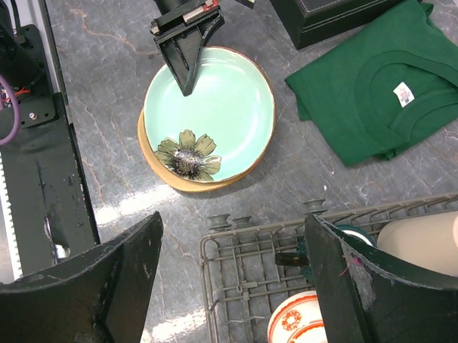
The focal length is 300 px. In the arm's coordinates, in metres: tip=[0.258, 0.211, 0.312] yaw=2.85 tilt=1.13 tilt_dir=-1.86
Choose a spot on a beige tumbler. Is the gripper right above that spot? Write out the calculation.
Beige tumbler: at (440, 243)
Spot straight below the gripper: (237, 249)
Offset right in the image ≈ 0.218 m
Offset up in the image ≈ -0.002 m
Image right, in the arm's axes = (cos(yaw), sin(yaw)) = (cos(2.85), sin(2.85)) = (-0.958, 0.287)
Image up, in the arm's axes = (-sin(yaw), cos(yaw)) = (-0.287, -0.958)
Move = offset right × image right + offset up × image up = 0.218 × (-0.958, 0.287) + (-0.002) × (-0.287, -0.958) = (-0.208, 0.064) m
Target = tip + move = (0.258, 0.211) + (-0.208, 0.064) = (0.050, 0.275) m
Length of the move = √((-0.208)² + 0.064²) = 0.218 m
Lined up (within 0.02 m)? 0.218 ≥ 0.02, so no
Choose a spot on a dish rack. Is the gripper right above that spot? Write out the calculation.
Dish rack: at (243, 285)
Spot straight below the gripper: (237, 249)
Offset right in the image ≈ 0.009 m
Offset up in the image ≈ -0.050 m
Image right, in the arm's axes = (cos(yaw), sin(yaw)) = (cos(2.85), sin(2.85)) = (-0.958, 0.287)
Image up, in the arm's axes = (-sin(yaw), cos(yaw)) = (-0.287, -0.958)
Move = offset right × image right + offset up × image up = 0.009 × (-0.958, 0.287) + (-0.050) × (-0.287, -0.958) = (0.006, 0.050) m
Target = tip + move = (0.258, 0.211) + (0.006, 0.050) = (0.264, 0.261) m
Length of the move = √(0.006² + 0.050²) = 0.050 m
Lined up (within 0.02 m)? 0.050 ≥ 0.02, so no
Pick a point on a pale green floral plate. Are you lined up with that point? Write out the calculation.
Pale green floral plate: at (210, 135)
Spot straight below the gripper: (237, 249)
Offset right in the image ≈ -0.040 m
Offset up in the image ≈ 0.169 m
Image right, in the arm's axes = (cos(yaw), sin(yaw)) = (cos(2.85), sin(2.85)) = (-0.958, 0.287)
Image up, in the arm's axes = (-sin(yaw), cos(yaw)) = (-0.287, -0.958)
Move = offset right × image right + offset up × image up = -0.040 × (-0.958, 0.287) + 0.169 × (-0.287, -0.958) = (-0.010, -0.173) m
Target = tip + move = (0.258, 0.211) + (-0.010, -0.173) = (0.248, 0.038) m
Length of the move = √((-0.010)² + (-0.173)²) = 0.173 m
Lined up (within 0.02 m)? 0.173 ≥ 0.02, so no
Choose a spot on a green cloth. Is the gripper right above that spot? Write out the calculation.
Green cloth: at (345, 90)
Spot straight below the gripper: (237, 249)
Offset right in the image ≈ 0.172 m
Offset up in the image ≈ 0.242 m
Image right, in the arm's axes = (cos(yaw), sin(yaw)) = (cos(2.85), sin(2.85)) = (-0.958, 0.287)
Image up, in the arm's axes = (-sin(yaw), cos(yaw)) = (-0.287, -0.958)
Move = offset right × image right + offset up × image up = 0.172 × (-0.958, 0.287) + 0.242 × (-0.287, -0.958) = (-0.234, -0.182) m
Target = tip + move = (0.258, 0.211) + (-0.234, -0.182) = (0.024, 0.029) m
Length of the move = √((-0.234)² + (-0.182)²) = 0.296 m
Lined up (within 0.02 m)? 0.296 ≥ 0.02, so no
